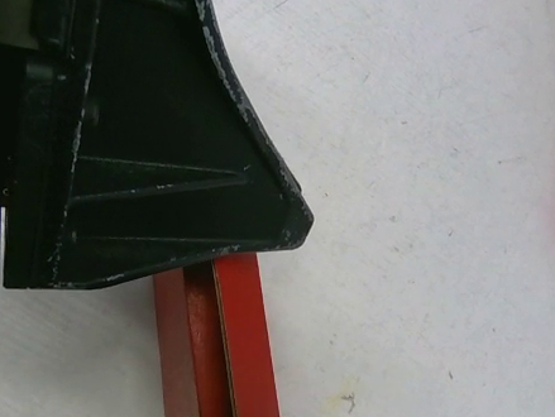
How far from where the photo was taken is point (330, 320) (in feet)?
0.782

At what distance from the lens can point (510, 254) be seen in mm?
291

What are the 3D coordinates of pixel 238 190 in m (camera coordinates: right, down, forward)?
(-0.010, -0.004, 0.123)

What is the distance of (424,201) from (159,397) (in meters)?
0.173

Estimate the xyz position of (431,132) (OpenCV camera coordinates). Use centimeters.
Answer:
(8.9, -4.4, 29.8)

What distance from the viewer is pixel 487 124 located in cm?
31.6

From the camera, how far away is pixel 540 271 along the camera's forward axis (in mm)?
295

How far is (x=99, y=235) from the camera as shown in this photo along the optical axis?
0.354 feet

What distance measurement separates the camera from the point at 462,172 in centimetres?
29.7

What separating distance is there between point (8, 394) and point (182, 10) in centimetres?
16.4

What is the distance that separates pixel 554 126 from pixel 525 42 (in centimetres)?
6.3

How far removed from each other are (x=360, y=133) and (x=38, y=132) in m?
0.214

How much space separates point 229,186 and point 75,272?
41 mm

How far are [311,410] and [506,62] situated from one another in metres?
0.258

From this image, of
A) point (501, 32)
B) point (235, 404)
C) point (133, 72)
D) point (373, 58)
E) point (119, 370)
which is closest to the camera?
point (133, 72)

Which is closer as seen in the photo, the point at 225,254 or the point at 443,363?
the point at 225,254

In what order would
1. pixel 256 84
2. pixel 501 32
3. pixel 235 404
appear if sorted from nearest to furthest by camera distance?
pixel 235 404, pixel 256 84, pixel 501 32

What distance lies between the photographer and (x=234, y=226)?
127 millimetres

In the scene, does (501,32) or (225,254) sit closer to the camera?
(225,254)

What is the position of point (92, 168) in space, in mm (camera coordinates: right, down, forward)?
(-38, -8, 101)

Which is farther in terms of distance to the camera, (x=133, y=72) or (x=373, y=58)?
(x=373, y=58)

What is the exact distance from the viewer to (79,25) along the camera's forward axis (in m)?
0.083

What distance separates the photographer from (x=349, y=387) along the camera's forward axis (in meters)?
0.231
